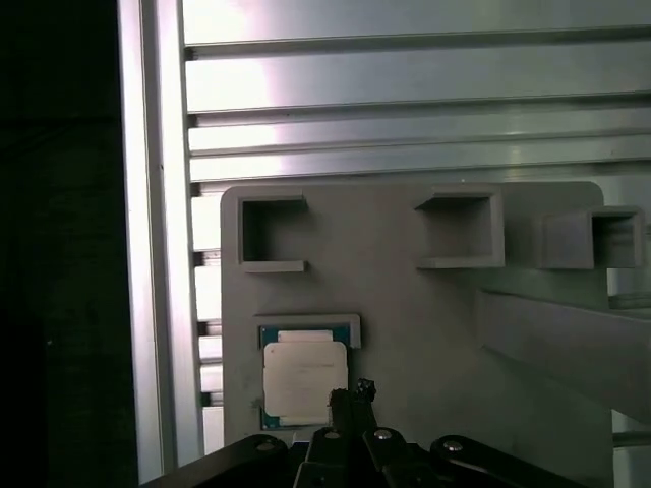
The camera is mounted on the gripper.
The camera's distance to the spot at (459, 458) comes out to 4 in.
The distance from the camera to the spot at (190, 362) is 9 in.
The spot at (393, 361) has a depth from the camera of 9 in.
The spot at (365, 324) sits 9 in from the camera.
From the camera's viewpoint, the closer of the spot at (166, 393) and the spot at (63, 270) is the spot at (166, 393).
